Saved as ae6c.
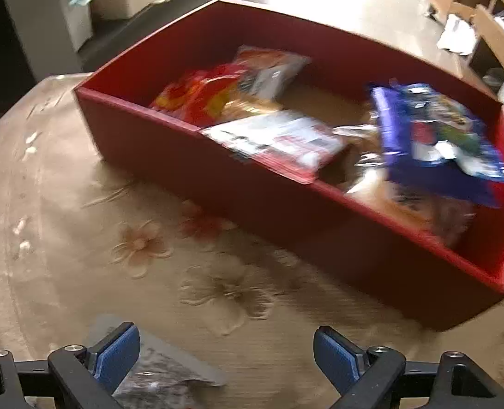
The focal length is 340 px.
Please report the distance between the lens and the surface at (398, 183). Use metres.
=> 0.192 metres
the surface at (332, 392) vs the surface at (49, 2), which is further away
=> the surface at (49, 2)
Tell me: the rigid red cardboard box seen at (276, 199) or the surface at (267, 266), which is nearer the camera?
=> the rigid red cardboard box seen at (276, 199)
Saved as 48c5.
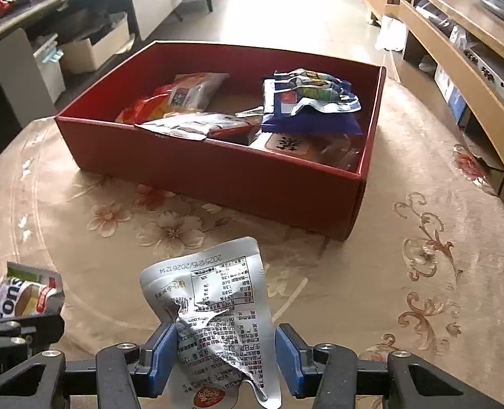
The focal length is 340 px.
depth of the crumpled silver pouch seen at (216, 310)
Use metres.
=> 0.137 metres
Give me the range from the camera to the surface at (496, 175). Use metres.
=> 0.537 metres
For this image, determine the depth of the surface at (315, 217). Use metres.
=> 0.251 metres
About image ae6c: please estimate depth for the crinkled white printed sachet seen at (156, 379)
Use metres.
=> 0.149 metres
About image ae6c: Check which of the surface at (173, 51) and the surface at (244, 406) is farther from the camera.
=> the surface at (173, 51)
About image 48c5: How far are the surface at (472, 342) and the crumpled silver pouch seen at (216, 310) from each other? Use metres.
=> 0.195 metres
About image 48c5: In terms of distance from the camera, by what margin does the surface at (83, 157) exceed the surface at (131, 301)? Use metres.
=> 0.078 metres
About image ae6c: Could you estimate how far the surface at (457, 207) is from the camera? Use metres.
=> 0.190 metres
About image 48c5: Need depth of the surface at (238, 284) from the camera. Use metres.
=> 0.144 metres
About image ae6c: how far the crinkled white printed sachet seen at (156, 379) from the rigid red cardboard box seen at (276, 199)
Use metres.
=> 0.110 metres
